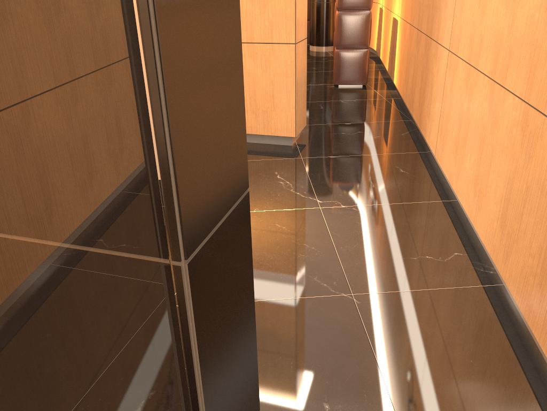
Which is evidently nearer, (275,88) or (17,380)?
(17,380)

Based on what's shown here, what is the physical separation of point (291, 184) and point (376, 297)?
58.9 inches

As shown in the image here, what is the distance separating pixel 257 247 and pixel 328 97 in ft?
12.7

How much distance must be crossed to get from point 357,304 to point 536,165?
1.02m

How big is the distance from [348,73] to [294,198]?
3.75 meters

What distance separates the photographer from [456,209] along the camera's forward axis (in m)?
3.24

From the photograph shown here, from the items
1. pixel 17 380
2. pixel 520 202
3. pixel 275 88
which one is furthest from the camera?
pixel 275 88

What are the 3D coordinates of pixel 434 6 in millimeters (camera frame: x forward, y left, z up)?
(4068, -1378, 1704)

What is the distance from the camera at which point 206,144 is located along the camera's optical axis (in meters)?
1.03

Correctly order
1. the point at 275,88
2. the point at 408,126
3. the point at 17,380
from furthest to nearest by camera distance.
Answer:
the point at 408,126, the point at 275,88, the point at 17,380

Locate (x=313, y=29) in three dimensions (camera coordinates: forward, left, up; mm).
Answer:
(9714, -816, 3598)

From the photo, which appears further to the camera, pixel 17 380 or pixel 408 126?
pixel 408 126

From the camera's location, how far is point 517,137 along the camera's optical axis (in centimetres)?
220

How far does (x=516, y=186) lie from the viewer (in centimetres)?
220

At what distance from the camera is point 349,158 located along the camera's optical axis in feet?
13.7

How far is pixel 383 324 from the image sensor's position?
221 centimetres

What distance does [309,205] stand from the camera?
335cm

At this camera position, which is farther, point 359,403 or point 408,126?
point 408,126

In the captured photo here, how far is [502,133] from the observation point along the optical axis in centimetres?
238

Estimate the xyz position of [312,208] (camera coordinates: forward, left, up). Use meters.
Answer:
(3.30, -0.27, -0.02)

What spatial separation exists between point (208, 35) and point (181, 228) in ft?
1.32

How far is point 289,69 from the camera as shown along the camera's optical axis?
4151 millimetres

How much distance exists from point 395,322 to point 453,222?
1130 mm
